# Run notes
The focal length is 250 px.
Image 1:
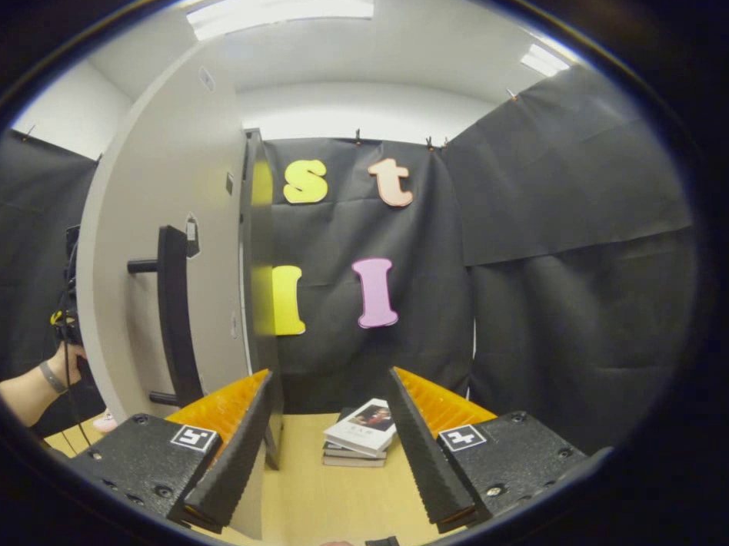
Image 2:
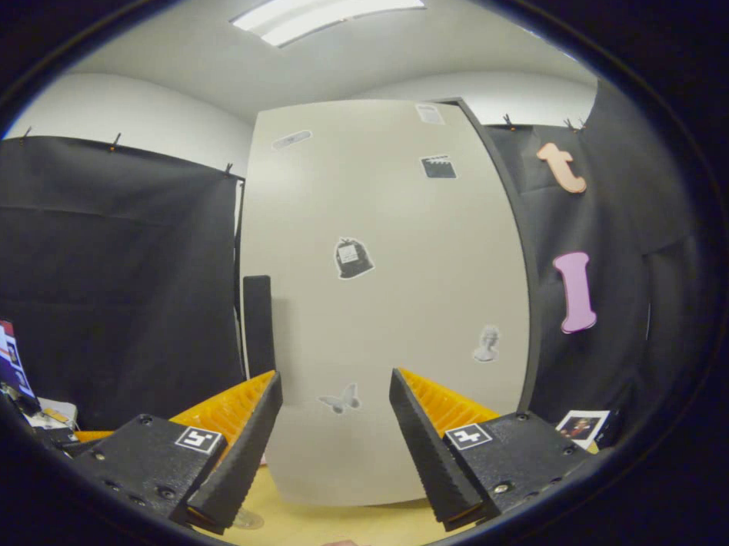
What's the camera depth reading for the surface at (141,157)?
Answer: Around 65.2 centimeters
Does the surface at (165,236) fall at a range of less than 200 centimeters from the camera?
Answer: Yep
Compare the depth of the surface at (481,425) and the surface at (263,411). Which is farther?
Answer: The surface at (263,411)
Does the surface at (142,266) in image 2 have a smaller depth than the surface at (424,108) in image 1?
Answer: Yep
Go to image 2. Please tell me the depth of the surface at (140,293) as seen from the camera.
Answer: Around 54.6 centimeters
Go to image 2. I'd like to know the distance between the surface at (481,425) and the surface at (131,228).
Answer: Around 107.6 centimeters
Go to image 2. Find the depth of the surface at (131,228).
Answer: Around 59.5 centimeters
